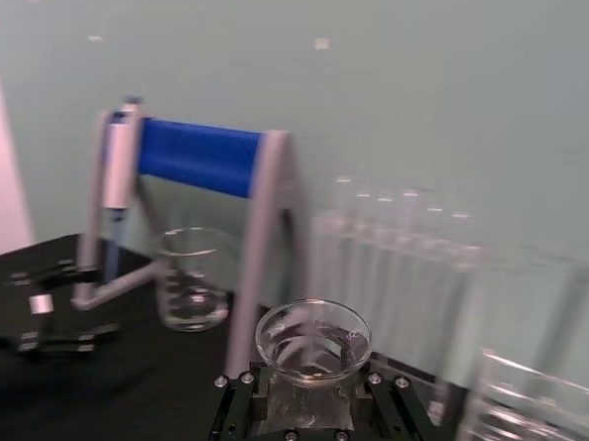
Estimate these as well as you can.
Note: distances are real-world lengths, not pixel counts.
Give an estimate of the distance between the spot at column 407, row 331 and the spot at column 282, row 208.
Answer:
roughly 21.2 cm
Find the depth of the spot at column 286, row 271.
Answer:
roughly 54.2 cm
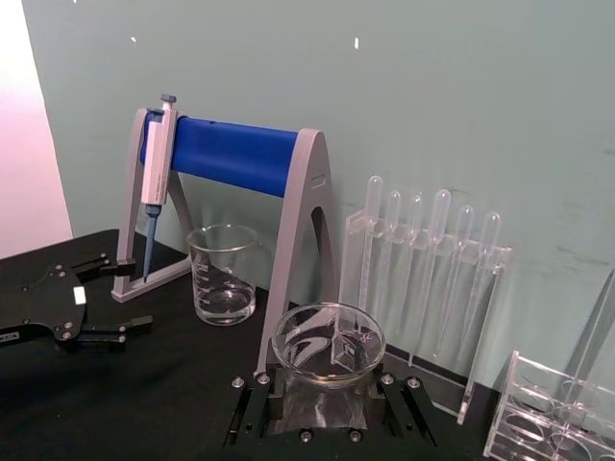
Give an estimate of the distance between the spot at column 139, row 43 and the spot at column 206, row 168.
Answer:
roughly 32.8 cm
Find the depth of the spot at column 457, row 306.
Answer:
roughly 42.4 cm
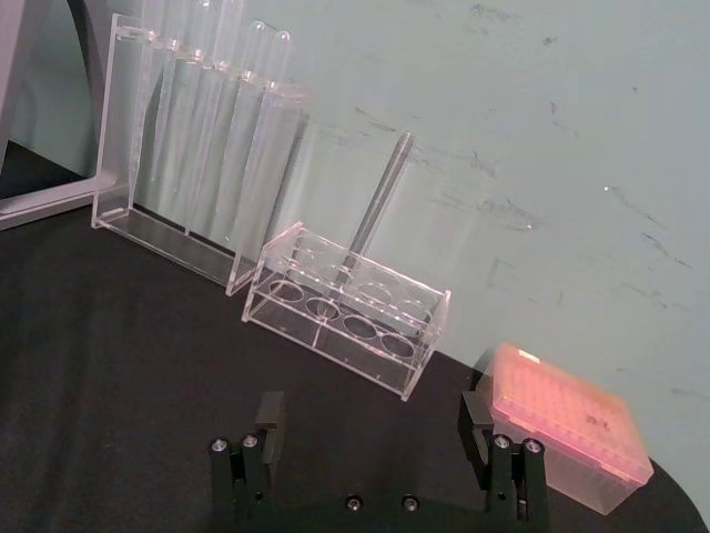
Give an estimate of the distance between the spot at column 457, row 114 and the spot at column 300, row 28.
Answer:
roughly 15.1 cm
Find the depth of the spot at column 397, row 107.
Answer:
roughly 36.4 cm
